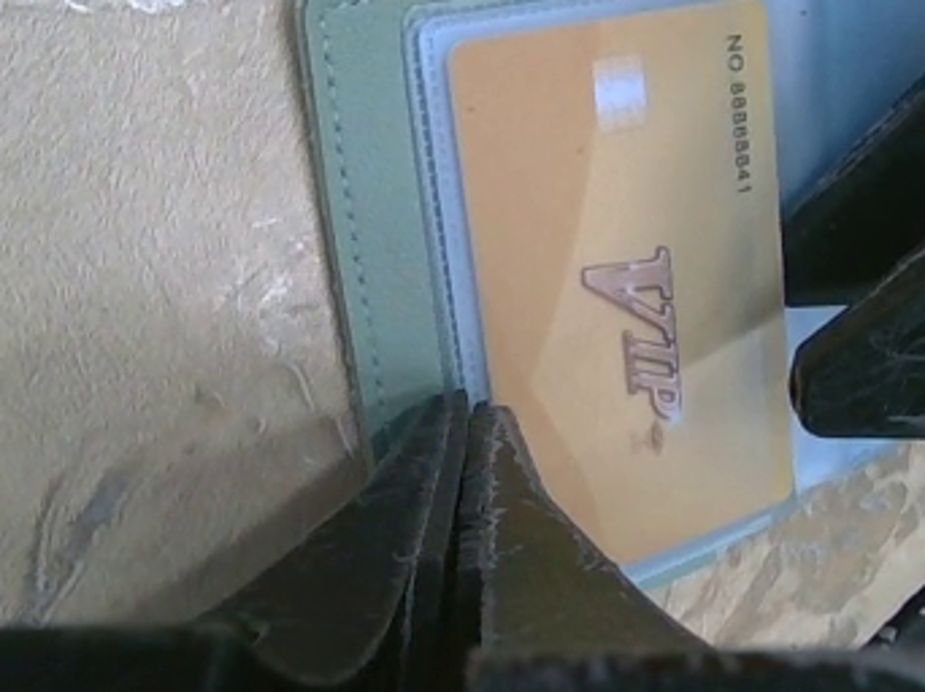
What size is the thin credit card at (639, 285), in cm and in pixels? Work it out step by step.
Real size ~ 8.4 cm
Opposite edges: (603, 19), (674, 544)
Size in pixels = sqrt((674 - 603)**2 + (544 - 19)**2) = 530 px
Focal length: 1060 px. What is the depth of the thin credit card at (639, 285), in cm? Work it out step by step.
Depth = focal length * real size / size in pixels = 1060 * 8.4 / 530 = 16.8 cm
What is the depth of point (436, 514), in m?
0.100
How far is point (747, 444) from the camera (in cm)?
17.5
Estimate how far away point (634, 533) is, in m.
0.167
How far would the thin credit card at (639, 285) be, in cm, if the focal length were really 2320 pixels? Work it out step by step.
Depth = focal length * real size / size in pixels = 2320 * 8.4 / 530 = 36.8 cm
